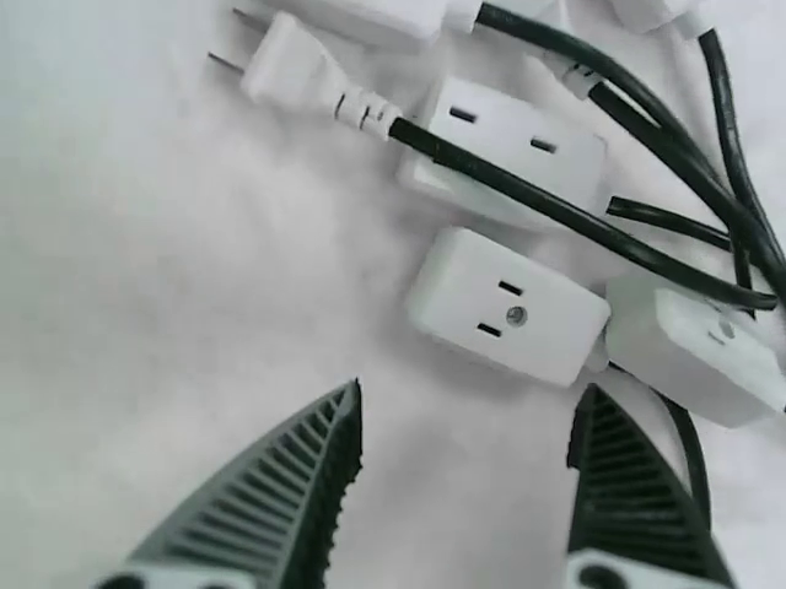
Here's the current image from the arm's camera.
Side to side, the width of the white socket seen at (504, 308) is about 2.9cm.
The bench seen at (149, 308) is at a depth of 15.7cm.
The longest side of the white socket seen at (504, 308) is approximately 5.2cm.
